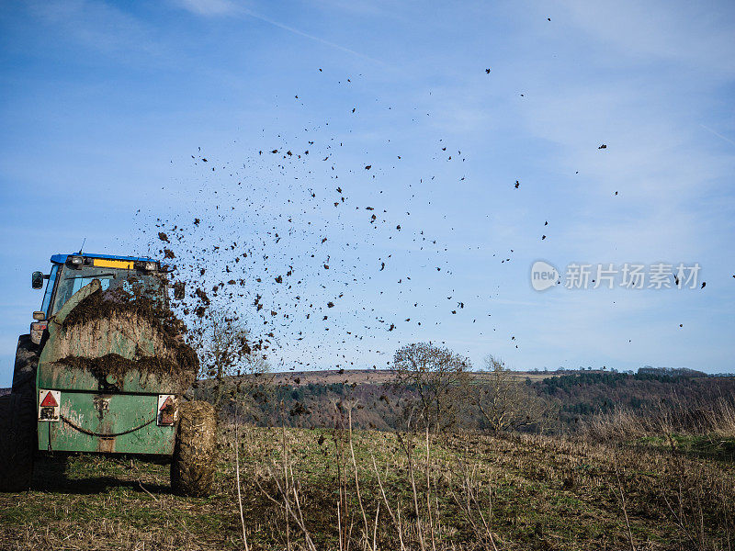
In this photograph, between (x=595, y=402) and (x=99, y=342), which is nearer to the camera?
(x=99, y=342)

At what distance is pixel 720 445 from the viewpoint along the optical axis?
62.9 ft

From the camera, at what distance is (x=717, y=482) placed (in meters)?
10.6

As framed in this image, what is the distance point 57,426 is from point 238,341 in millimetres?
13921

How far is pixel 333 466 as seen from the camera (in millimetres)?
11453

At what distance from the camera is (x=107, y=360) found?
7.78 m

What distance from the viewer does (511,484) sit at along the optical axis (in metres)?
10.7

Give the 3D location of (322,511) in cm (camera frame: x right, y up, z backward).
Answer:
(-65, -343, -782)

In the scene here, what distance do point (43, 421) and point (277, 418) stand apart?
20.8m

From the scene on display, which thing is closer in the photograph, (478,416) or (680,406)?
(680,406)

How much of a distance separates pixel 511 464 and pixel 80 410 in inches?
386

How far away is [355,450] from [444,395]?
17.4 meters

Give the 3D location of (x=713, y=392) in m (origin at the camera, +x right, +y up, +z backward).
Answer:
(31.74, -10.75, -49.53)

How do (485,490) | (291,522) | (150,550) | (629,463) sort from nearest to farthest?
(150,550) → (291,522) → (485,490) → (629,463)

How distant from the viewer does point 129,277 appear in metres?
9.67

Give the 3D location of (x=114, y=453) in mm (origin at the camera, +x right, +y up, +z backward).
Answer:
(-3632, -2551, -7746)

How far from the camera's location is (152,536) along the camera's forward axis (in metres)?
6.31

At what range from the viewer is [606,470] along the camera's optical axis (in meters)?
12.7

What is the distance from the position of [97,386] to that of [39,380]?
2.50 feet

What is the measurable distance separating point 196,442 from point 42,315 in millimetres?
3765

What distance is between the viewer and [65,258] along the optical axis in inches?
396

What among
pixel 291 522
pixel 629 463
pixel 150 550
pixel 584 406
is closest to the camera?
pixel 150 550

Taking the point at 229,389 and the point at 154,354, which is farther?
the point at 229,389
